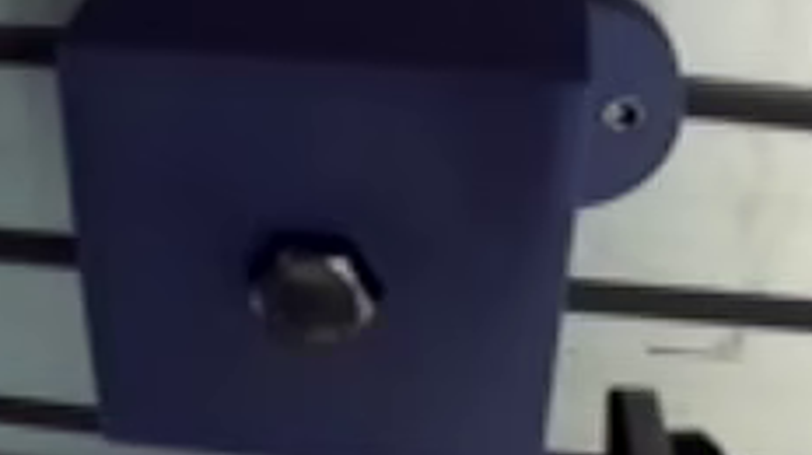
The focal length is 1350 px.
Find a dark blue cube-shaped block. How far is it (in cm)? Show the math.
Position in the image: (327, 33)
Edges: (72, 160), (575, 191)
Size in pixels = sqrt((575 - 72)^2 + (191 - 160)^2) = 504 px
True size ≈ 7.2 cm
Distance = focal length * true size / size in pixels = 1350 * 7.2 / 504 = 19.3 cm
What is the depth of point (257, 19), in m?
0.186
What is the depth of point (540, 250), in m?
0.193
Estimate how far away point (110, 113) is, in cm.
18.1
